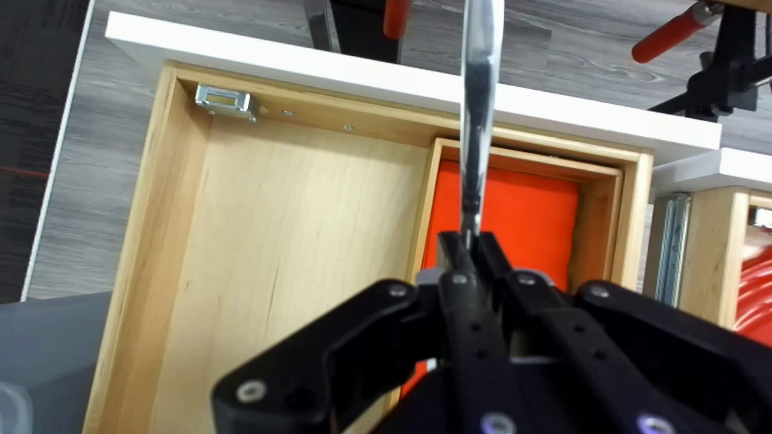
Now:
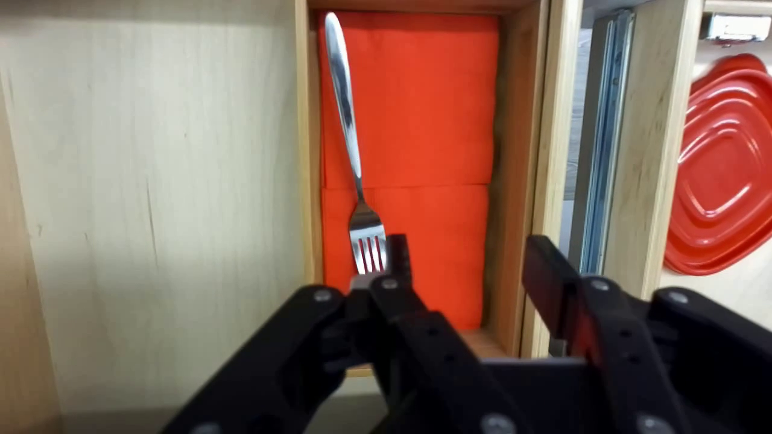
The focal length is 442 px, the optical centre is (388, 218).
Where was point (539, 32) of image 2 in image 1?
[614, 199]
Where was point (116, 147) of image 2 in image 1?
[264, 233]
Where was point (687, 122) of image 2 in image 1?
[741, 294]
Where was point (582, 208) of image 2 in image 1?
hidden
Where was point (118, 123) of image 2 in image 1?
[271, 215]
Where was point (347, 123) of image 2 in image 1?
hidden
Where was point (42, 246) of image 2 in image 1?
[183, 300]
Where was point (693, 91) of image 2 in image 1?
[746, 268]
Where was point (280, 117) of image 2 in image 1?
[393, 231]
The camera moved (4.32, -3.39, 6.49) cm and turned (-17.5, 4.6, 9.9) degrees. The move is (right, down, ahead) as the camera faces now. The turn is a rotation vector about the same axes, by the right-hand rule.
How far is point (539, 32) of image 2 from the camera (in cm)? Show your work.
Same point in image 1: (614, 199)
Lens distortion: small
Without the rotation = (614, 199) rotated by (17.5, -4.6, -9.9) degrees = (567, 23)
Disparity in x = 567 − 539 = 28 px
Pixels from centre = 567 − 388 = 179 px
Depth = (focal length × move right − pixels from centre × move ahead) / disparity = (442 × 4.32 − 179 × 6.49) / 28 = (1909.44 − 1161.71) / 28 = 747.73 / 28 = 26.7 cm
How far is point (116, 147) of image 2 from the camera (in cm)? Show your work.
Same point in image 1: (264, 233)
Lens distortion: small
Without the rotation = (264, 233) rotated by (17.5, -4.6, -9.9) degrees = (213, 120)
Disparity in x = 213 − 116 = 97 px
Pixels from centre = 213 − 388 = -175 px
Depth = (focal length × move right − pixels from centre × move ahead) / disparity = (442 × 4.32 − (-175) × 6.49) / 97 = (1909.44 − (-1135.75)) / 97 = 3045.19 / 97 = 31.4 cm
